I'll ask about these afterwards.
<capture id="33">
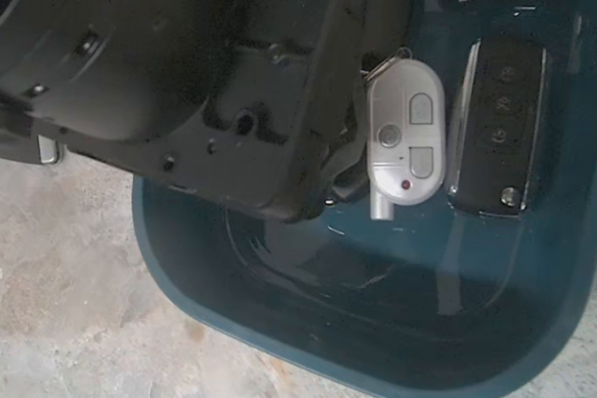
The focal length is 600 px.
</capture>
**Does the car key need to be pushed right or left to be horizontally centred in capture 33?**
left

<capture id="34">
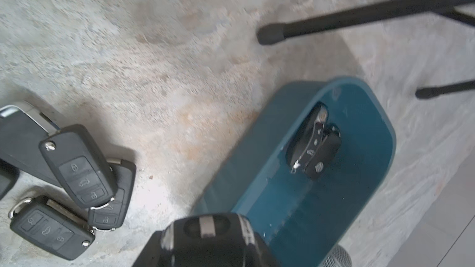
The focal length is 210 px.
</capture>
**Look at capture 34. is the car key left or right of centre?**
left

